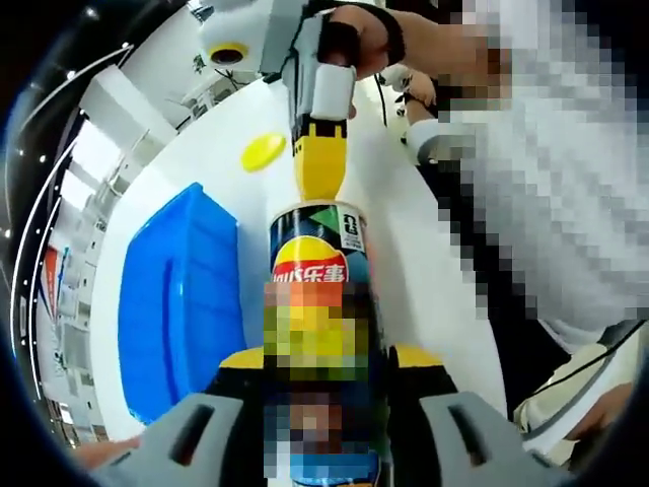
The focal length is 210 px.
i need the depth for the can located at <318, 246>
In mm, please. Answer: 105 mm
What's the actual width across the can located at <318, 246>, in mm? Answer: 53 mm
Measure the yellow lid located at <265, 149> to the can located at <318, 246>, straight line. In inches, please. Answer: 8.9 in
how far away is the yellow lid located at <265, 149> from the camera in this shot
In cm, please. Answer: 26.5 cm
